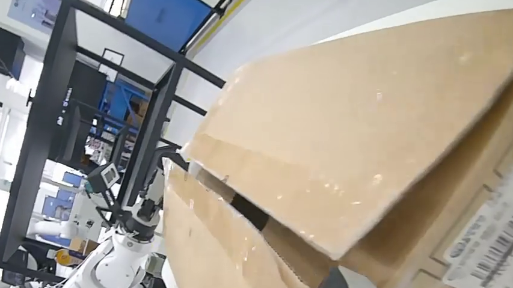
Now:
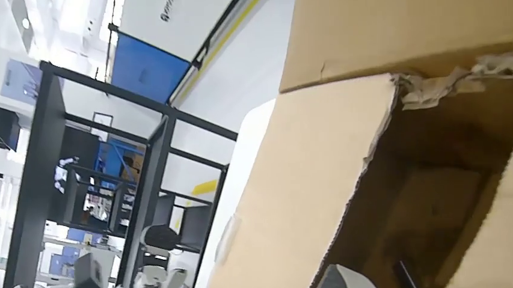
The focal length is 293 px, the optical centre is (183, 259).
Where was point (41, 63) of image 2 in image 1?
out of view
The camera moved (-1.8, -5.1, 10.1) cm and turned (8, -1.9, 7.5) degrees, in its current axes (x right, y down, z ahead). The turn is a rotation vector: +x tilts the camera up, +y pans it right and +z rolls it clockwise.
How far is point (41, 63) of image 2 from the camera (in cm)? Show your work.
In image 1: out of view, so can't triangulate
Estimated depth: about 70.1 cm
